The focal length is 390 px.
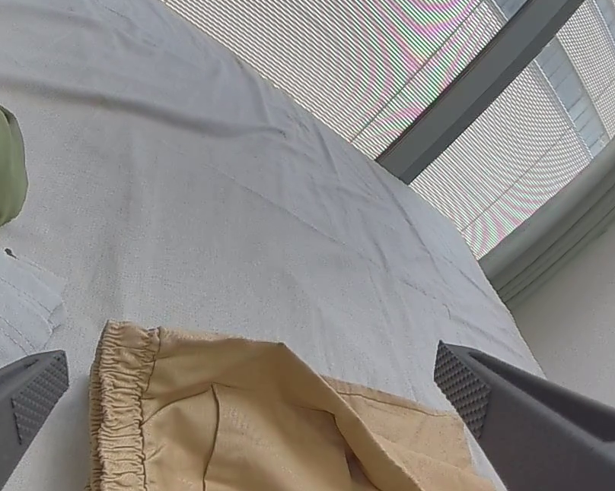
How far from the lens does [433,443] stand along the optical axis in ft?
1.541

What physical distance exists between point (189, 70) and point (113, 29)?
6.80 inches

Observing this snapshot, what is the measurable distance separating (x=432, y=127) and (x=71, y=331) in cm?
144.0

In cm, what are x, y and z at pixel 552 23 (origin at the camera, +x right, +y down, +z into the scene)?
(90.7, -73.3, 116.4)

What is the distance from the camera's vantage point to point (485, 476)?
48.7 cm

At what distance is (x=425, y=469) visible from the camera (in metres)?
0.409

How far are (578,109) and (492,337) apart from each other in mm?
1141

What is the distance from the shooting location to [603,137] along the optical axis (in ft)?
5.211

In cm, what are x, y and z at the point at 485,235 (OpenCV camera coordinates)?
(83.1, -2.2, 180.6)

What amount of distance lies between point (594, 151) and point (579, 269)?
58.0 cm

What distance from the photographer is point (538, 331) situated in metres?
1.886

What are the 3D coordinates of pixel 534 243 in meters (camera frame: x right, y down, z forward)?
(1.057, 0.025, 1.762)

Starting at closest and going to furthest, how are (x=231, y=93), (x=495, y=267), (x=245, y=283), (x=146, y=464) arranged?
(x=146, y=464), (x=245, y=283), (x=231, y=93), (x=495, y=267)

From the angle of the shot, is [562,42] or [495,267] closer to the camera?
[562,42]

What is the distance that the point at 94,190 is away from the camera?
324 mm

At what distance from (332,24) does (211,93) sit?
686 millimetres

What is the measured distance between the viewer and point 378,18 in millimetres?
1161

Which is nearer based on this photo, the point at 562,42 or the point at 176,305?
the point at 176,305

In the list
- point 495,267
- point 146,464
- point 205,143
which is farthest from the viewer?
point 495,267

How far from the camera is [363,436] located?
0.316m

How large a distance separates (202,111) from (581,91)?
1.602 m

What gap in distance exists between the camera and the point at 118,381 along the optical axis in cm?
19.7

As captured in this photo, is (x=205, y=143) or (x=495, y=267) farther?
(x=495, y=267)
